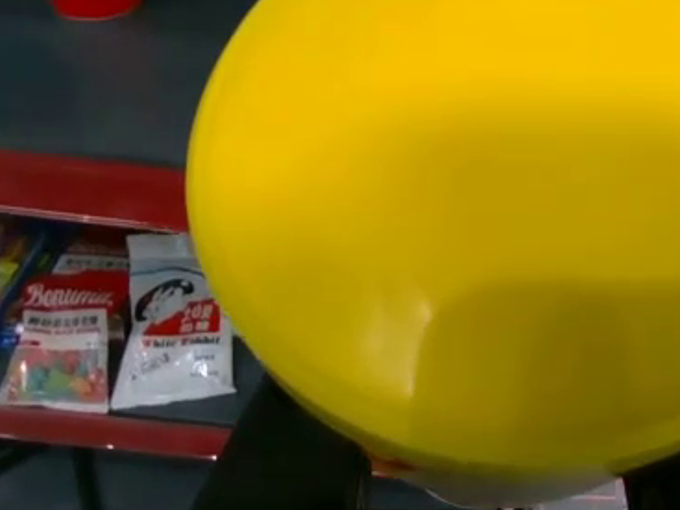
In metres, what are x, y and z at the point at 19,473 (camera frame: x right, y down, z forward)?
(-0.526, 0.367, 1.112)

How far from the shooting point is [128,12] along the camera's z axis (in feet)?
1.663

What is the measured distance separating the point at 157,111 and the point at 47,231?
520mm

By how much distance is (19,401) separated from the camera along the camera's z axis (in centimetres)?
75.8

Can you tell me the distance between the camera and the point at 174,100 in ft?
1.418

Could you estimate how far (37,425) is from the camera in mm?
761

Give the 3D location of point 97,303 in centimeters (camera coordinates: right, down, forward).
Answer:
(-28.5, 5.9, 77.9)

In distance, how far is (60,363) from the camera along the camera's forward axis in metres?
0.764

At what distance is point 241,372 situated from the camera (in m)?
0.761

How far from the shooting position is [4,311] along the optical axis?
0.810 meters

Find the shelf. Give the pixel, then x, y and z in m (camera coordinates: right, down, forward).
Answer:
(13, 176), at (-0.199, -0.049, 0.412)

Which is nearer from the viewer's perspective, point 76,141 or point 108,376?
point 76,141

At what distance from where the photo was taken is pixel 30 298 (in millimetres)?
801

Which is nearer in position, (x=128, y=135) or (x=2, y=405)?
(x=128, y=135)

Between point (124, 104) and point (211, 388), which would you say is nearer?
point (124, 104)

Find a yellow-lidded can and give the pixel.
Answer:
(522, 194)

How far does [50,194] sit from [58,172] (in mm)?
18

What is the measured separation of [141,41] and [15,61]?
0.083m

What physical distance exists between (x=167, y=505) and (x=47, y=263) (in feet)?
1.543
